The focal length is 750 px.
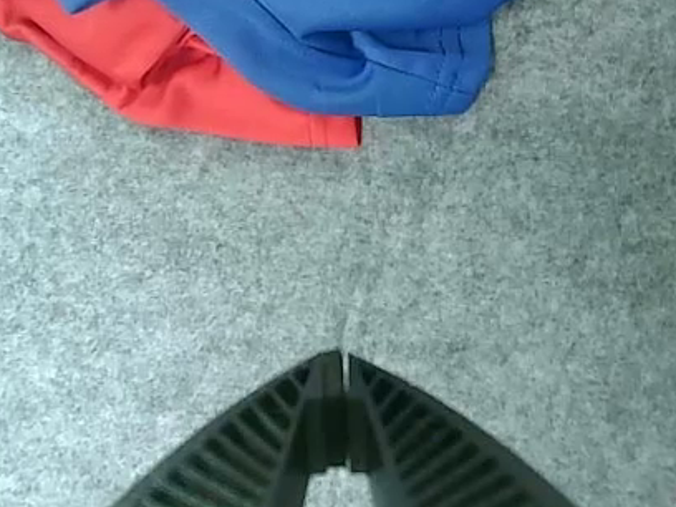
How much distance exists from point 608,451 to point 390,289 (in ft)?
0.307

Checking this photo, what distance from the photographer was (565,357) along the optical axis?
0.840 feet

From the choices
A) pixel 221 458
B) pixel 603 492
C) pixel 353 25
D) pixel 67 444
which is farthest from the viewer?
pixel 67 444

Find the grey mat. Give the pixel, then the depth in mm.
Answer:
(655, 265), 253 mm

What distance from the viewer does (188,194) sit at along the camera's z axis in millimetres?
278

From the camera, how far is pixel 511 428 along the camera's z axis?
0.846ft

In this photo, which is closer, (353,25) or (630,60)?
(353,25)

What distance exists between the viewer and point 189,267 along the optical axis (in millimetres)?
277

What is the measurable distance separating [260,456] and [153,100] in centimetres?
19.1

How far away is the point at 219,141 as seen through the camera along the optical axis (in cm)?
27.7

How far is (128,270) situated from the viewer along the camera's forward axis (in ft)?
0.919

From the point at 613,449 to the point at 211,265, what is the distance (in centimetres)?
15.6

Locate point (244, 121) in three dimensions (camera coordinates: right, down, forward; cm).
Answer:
(-3.3, -4.6, 26.6)

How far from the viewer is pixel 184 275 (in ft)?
0.908

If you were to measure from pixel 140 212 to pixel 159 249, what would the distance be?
15mm

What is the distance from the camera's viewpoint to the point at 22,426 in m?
0.284

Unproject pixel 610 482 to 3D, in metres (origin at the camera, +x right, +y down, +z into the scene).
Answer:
(0.093, 0.079, 0.252)

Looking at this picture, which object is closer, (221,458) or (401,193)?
(221,458)
